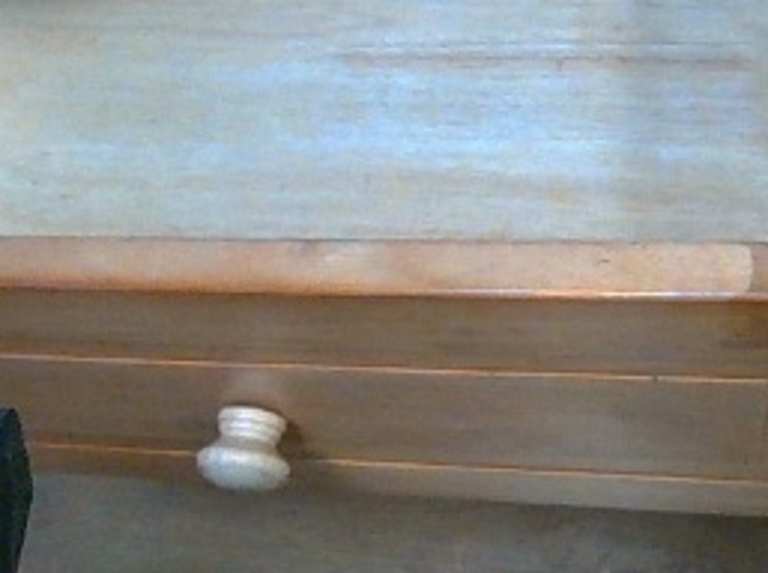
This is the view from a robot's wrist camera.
Side to side, the width of the round knob near <240, 449> is about 0.8 in.
Looking through the camera, the round knob near <240, 449> is about 12.3 in away.
The drawer near <488, 419> is at a depth of 11.9 in.
The straight-line distance between the drawer near <488, 419> and the round knob near <240, 449> is 2.6 in.
